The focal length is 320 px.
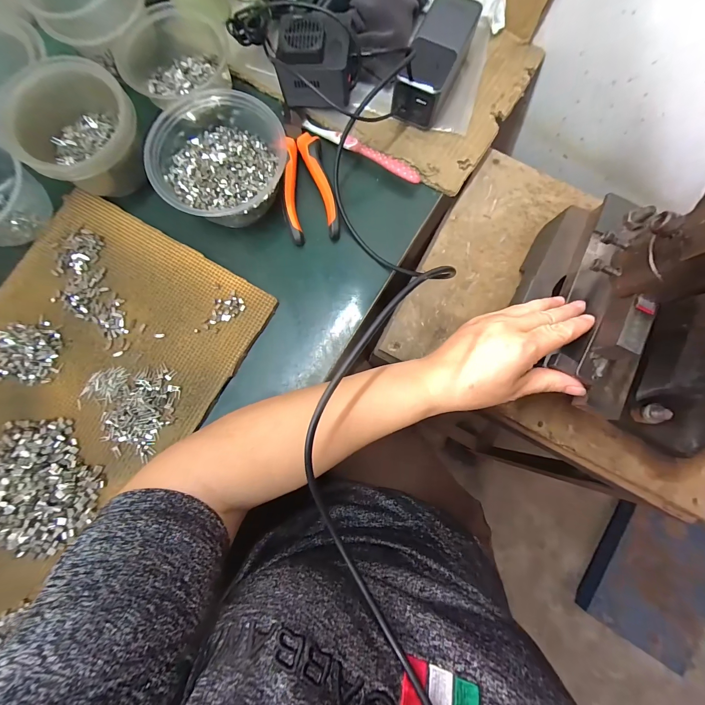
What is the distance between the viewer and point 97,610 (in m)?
0.158

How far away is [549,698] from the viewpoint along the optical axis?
17.2 cm

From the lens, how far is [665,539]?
0.903 m

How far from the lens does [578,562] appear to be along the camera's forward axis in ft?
3.241

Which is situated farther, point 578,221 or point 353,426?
point 578,221

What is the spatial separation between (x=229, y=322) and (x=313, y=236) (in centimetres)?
13.7

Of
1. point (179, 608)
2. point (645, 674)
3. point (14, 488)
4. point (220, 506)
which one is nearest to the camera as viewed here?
point (179, 608)

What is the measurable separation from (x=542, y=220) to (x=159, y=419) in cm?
49.3

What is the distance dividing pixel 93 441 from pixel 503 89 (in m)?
0.608

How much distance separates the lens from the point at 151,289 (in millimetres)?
339

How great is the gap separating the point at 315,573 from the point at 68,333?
1.119ft

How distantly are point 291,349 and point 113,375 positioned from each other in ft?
0.603

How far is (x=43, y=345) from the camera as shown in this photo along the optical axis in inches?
12.85

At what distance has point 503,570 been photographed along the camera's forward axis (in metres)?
0.991

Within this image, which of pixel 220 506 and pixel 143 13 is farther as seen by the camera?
pixel 143 13

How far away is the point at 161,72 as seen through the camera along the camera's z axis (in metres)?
0.368

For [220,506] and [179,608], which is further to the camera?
[220,506]

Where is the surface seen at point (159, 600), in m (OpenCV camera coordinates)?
(-0.104, 0.134, 0.171)

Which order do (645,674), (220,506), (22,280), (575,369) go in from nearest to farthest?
(220,506)
(575,369)
(22,280)
(645,674)

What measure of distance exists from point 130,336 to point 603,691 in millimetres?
1544

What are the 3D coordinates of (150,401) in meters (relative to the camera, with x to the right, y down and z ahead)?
(-0.203, 0.049, 0.318)

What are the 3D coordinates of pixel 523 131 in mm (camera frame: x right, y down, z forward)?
(270, -349, 500)

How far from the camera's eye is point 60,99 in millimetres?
325
